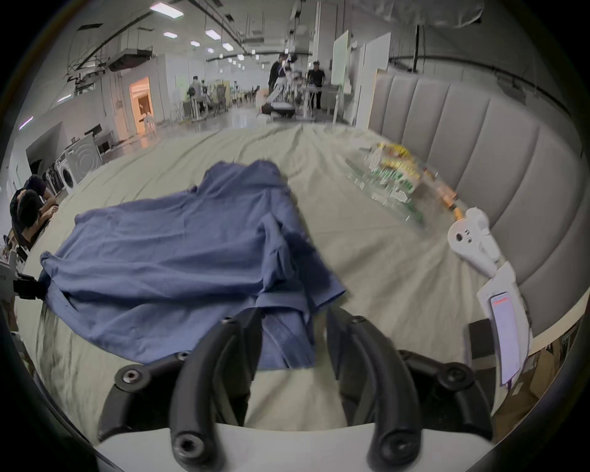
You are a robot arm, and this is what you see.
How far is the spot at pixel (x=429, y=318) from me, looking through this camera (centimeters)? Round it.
approximately 15 cm
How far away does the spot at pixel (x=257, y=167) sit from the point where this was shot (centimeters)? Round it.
approximately 31 cm
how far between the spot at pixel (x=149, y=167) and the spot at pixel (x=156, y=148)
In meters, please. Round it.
approximately 0.27 m
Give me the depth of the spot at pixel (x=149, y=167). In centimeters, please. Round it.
approximately 42 cm
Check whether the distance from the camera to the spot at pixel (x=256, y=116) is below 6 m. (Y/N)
Y
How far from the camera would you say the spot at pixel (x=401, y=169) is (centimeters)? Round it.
approximately 30 cm
